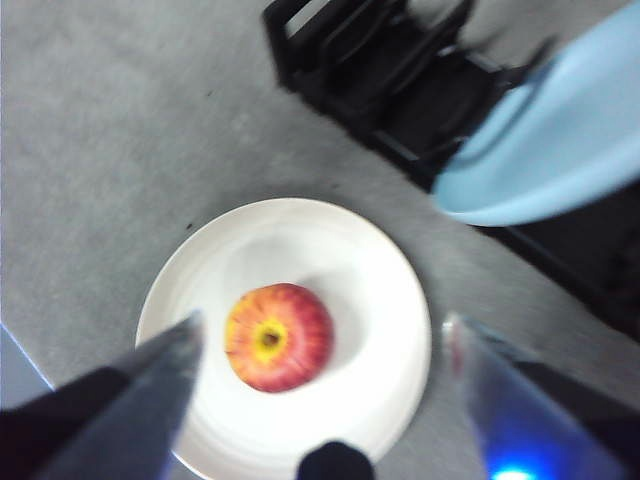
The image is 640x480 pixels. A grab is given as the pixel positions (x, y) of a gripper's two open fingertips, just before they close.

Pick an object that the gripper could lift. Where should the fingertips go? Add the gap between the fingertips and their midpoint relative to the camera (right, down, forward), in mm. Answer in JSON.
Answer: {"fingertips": [[240, 399], [325, 285]], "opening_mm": 89, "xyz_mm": [-28, 66, 291]}

